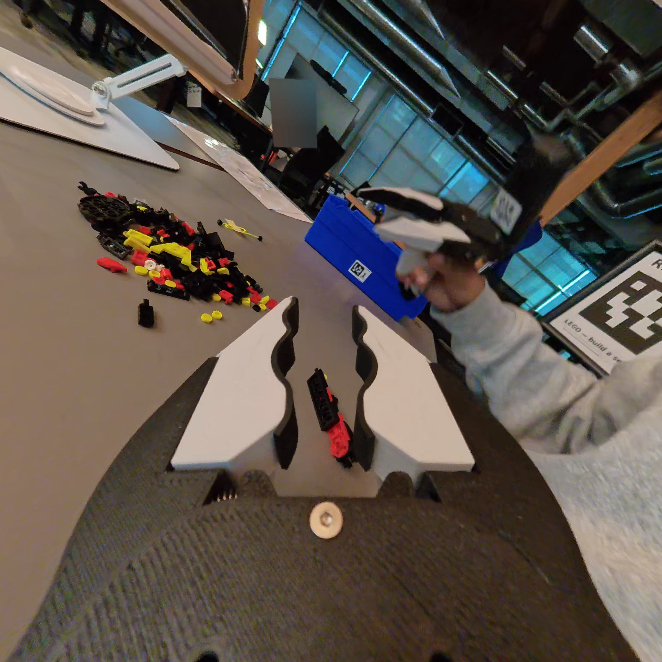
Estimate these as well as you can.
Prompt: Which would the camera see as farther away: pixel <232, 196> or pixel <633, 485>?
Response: pixel <232, 196>

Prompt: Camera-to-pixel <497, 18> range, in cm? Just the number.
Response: 320.0

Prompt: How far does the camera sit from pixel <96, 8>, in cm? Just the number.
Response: 287.2

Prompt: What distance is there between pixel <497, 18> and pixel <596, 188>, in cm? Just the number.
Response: 226.3

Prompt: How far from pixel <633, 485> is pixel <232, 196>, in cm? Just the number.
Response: 61.2

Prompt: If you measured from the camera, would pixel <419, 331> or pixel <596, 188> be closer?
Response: pixel <419, 331>

